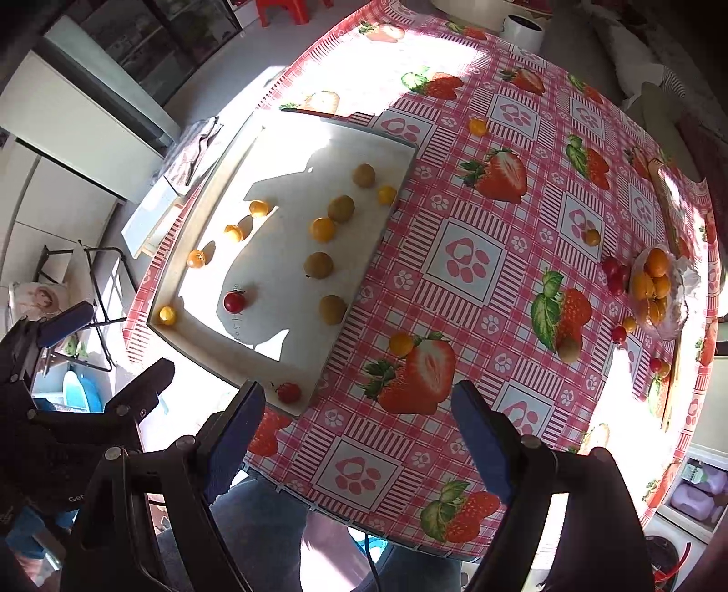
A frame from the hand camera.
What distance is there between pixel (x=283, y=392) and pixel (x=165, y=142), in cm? 143.6 centimetres
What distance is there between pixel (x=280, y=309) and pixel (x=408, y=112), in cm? 28.2 centimetres
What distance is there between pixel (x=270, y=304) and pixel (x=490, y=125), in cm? 34.4 centimetres
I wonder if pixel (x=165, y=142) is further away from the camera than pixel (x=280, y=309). yes
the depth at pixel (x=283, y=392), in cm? 24.8 centimetres
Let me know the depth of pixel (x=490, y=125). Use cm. 26.9 centimetres
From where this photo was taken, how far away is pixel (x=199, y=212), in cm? 26.9 centimetres
